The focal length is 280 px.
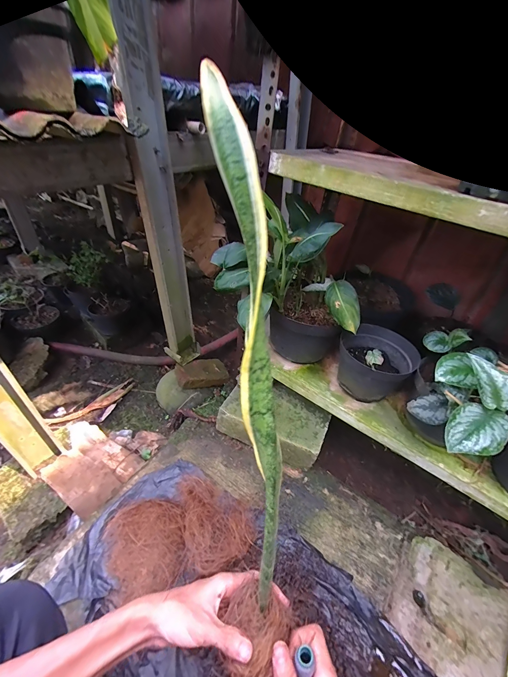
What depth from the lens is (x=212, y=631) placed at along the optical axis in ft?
0.924

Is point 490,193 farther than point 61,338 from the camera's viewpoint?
No

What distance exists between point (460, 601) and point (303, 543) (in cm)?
29.8

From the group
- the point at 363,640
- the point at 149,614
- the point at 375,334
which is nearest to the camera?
the point at 149,614

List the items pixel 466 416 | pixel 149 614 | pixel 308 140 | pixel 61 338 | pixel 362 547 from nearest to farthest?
1. pixel 149 614
2. pixel 466 416
3. pixel 362 547
4. pixel 308 140
5. pixel 61 338

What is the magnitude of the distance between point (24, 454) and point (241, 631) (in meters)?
0.607

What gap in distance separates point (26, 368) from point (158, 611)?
907 millimetres

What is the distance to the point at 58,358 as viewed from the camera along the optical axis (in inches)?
40.57

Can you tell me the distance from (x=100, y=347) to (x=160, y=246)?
0.616 metres

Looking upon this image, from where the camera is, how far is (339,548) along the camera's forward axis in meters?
0.570

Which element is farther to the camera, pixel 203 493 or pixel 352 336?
pixel 352 336

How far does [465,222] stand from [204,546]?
652mm

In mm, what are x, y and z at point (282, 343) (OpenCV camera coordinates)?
(78, 13, 771)

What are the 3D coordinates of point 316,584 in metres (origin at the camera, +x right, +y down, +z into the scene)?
(0.113, 0.449, 0.518)

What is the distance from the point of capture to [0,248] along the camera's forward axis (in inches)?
63.75

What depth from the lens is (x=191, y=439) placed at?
745mm

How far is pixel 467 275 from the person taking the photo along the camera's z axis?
33.16 inches

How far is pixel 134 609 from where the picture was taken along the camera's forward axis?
301 mm

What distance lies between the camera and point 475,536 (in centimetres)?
69.8

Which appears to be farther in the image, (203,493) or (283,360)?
(283,360)

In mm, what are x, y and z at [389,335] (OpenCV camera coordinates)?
(342, -8, 718)

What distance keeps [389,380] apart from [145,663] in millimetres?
630

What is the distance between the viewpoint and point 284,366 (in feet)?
2.487
